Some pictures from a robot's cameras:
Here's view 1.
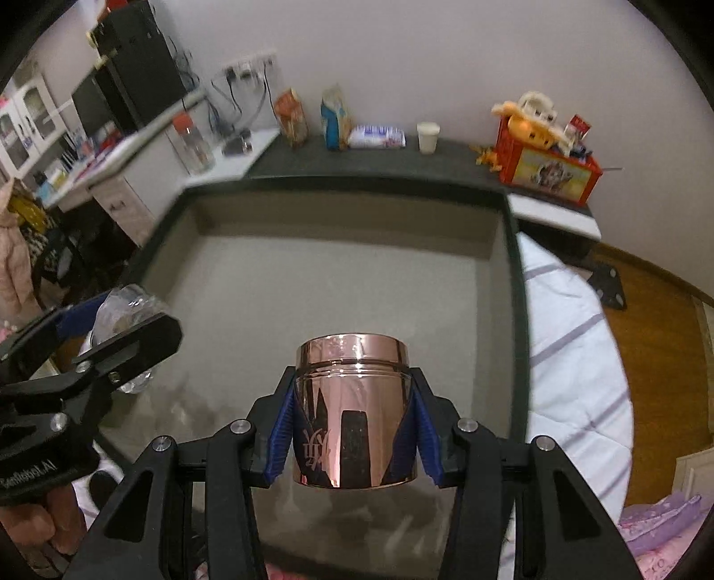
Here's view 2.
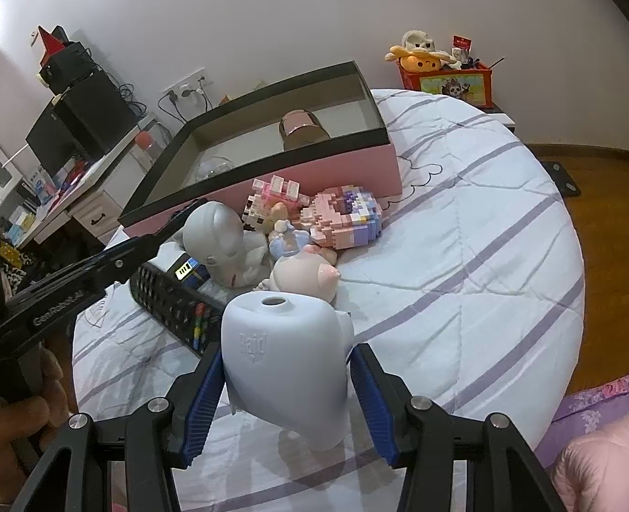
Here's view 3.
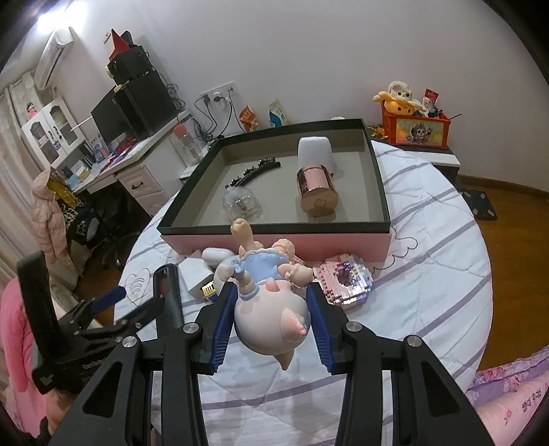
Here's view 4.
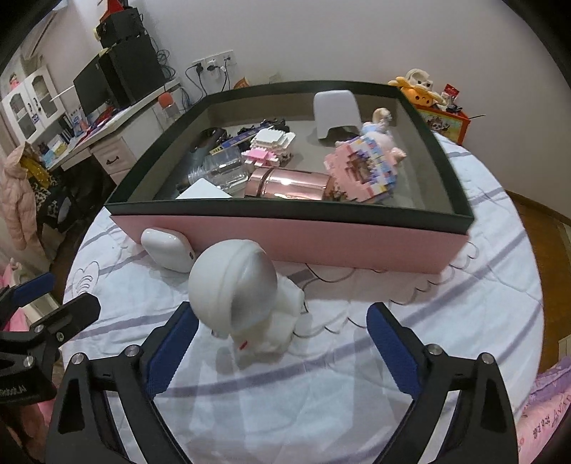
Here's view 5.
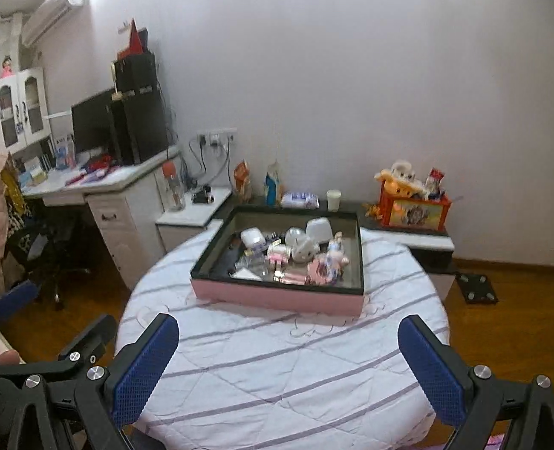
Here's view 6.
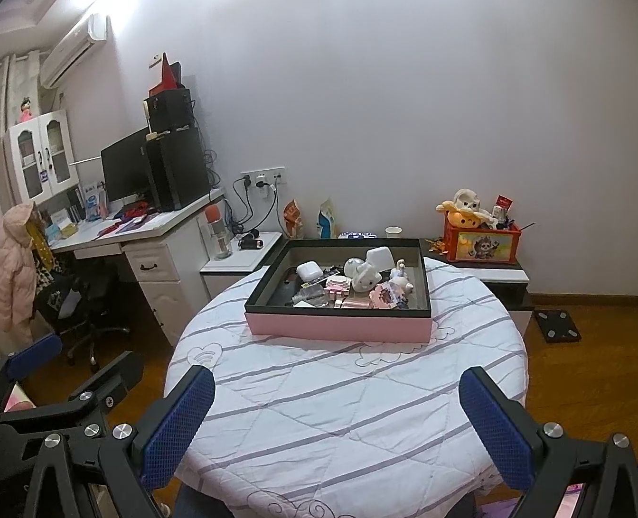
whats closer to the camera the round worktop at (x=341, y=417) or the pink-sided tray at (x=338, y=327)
The round worktop.
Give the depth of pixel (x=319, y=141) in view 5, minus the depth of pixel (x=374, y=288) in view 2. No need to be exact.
111cm.
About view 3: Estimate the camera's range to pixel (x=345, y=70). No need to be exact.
77cm.
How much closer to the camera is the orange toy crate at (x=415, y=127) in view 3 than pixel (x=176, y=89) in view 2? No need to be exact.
35cm.
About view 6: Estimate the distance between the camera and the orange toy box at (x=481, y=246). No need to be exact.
110cm.
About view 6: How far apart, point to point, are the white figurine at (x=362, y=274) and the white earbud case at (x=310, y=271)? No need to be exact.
10cm.
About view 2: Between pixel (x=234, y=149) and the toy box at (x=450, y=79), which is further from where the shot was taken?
The toy box at (x=450, y=79).
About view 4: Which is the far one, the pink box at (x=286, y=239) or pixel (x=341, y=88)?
Pixel (x=341, y=88).
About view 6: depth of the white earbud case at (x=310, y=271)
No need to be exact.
55cm.
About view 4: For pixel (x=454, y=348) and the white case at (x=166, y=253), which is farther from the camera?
The white case at (x=166, y=253).
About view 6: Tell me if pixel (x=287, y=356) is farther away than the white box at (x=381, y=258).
No.
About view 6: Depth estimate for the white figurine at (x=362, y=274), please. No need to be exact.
50cm.
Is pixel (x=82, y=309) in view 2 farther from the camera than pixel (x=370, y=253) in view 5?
No.
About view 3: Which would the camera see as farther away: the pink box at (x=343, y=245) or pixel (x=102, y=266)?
Pixel (x=102, y=266).
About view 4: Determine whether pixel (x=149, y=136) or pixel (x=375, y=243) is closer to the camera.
Pixel (x=375, y=243).
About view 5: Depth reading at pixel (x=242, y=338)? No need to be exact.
36cm.
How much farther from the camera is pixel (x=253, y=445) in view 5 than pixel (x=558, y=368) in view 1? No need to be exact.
7cm.
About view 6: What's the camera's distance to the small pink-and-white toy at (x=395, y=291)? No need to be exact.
44cm.
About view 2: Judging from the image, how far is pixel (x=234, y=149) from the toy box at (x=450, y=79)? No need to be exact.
84cm.
